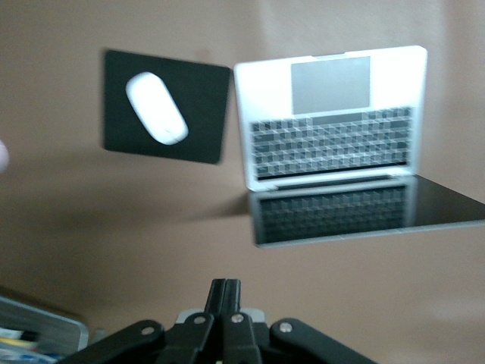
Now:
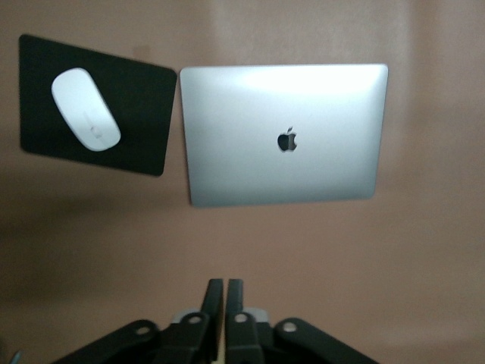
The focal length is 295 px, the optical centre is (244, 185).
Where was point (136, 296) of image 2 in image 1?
[199, 275]
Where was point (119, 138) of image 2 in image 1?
[187, 132]
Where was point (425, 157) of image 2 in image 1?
[467, 131]
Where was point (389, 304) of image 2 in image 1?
[438, 278]
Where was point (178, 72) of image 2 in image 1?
[232, 69]
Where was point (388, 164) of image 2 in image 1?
[430, 140]
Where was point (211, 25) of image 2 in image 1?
[261, 26]
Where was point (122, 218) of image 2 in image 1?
[187, 203]
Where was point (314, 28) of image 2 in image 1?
[353, 19]
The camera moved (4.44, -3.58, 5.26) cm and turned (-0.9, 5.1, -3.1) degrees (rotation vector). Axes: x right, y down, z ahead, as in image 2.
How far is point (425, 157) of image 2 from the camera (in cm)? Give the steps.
Match in image 1: (467, 131)
Lens distortion: small
With the camera's turn undone = (467, 131) rotated by (0.9, -5.1, 3.1) degrees = (431, 140)
Parallax in y = 140 − 157 = -17 px
Pixels from centre = 140 − 185 = -45 px
Depth = (focal length × move down − pixels from centre × move ahead) ÷ parallax = (295 × (-3.58) − (-45) × 5.26) ÷ (-17) = (-1056.1 − (-236.7)) ÷ (-17) = -819.4 ÷ (-17) = 48.2 cm
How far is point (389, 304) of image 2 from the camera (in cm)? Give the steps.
Match in image 1: (438, 278)
Lens distortion: small
With the camera's turn undone = (438, 278) rotated by (0.9, -5.1, 3.1) degrees = (397, 277)
Parallax in y = 277 − 304 = -27 px
Pixels from centre = 277 − 185 = 92 px
Depth = (focal length × move down − pixels from centre × move ahead) ÷ parallax = (295 × (-3.58) − 92 × 5.26) ÷ (-27) = (-1056.1 − 483.92) ÷ (-27) = -1540.02 ÷ (-27) = 57.0 cm
